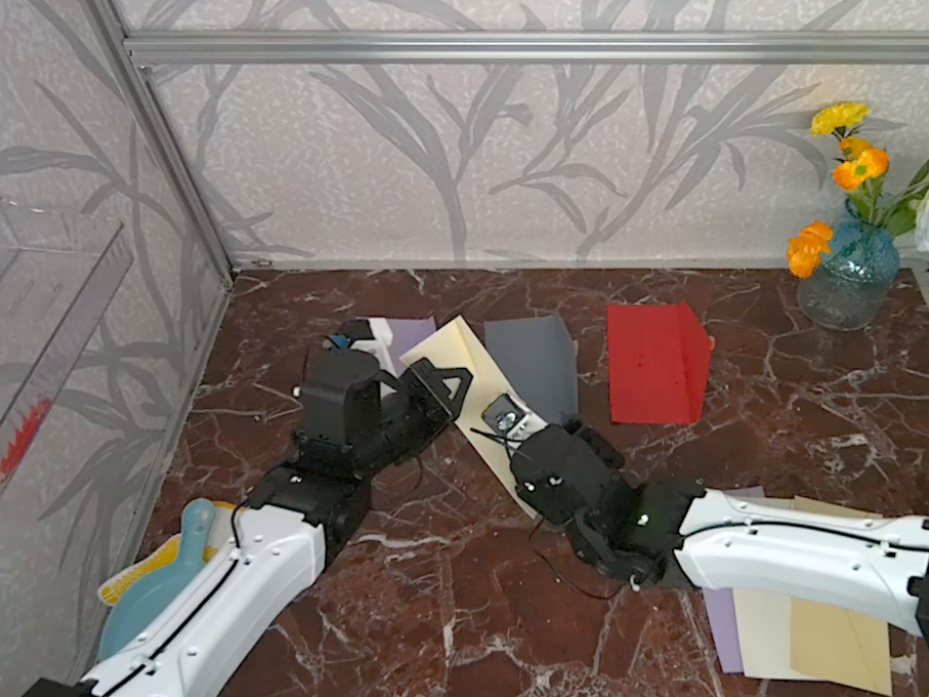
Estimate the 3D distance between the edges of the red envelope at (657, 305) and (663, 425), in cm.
21.2
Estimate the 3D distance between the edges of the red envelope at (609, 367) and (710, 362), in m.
0.15
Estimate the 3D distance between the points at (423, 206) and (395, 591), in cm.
58.6
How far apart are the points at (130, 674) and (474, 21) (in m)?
0.81
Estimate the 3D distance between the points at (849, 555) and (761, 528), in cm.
6.7
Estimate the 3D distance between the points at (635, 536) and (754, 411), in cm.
51.2
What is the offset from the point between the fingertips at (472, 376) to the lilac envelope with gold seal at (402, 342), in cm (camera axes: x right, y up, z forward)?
-7.1, 3.8, -3.4
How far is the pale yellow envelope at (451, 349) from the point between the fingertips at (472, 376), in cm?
4.5
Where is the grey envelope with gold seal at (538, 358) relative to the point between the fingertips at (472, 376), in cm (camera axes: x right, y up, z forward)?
6.6, 1.0, 29.5
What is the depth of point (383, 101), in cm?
105.0
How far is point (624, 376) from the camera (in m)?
1.10
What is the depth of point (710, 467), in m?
1.00
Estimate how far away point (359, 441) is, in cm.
67.1
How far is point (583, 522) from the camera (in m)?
0.62
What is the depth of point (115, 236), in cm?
76.5
